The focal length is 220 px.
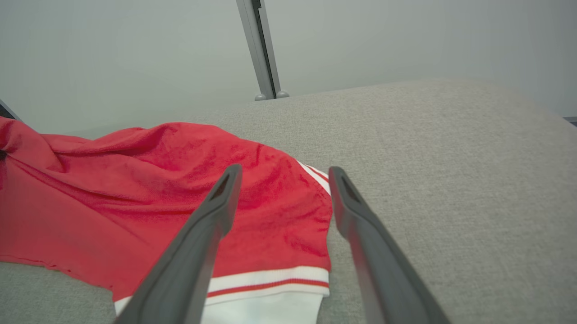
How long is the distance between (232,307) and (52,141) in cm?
29.6

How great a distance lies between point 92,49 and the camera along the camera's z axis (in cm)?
62.0

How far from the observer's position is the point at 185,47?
605mm

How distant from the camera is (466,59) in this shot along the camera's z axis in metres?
0.57

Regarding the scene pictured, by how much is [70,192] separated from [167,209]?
0.403 feet

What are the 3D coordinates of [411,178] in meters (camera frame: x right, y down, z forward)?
(0.118, 0.018, 0.207)

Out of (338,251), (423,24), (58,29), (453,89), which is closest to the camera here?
(338,251)

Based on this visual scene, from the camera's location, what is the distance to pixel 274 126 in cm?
31.1

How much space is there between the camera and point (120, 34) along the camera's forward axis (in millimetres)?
589

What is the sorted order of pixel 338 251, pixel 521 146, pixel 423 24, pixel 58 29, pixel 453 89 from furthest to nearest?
pixel 58 29 → pixel 423 24 → pixel 453 89 → pixel 521 146 → pixel 338 251

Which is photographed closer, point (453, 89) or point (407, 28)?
point (453, 89)

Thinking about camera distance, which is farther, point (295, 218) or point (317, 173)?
point (317, 173)

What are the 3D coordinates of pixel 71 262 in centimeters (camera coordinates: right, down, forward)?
(-19.4, 9.3, 18.9)

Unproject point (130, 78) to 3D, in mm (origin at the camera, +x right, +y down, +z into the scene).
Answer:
(-488, -255, 673)

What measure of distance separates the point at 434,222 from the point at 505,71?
2.304 ft

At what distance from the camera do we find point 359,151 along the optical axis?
245 mm

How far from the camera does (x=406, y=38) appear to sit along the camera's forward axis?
1.816 ft

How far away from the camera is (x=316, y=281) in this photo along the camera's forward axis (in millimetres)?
150

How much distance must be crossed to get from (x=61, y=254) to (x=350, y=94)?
1.340 feet

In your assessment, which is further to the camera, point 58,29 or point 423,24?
point 58,29

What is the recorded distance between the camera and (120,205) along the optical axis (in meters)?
0.22

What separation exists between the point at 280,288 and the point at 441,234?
12.8cm

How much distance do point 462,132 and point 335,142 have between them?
0.466 feet
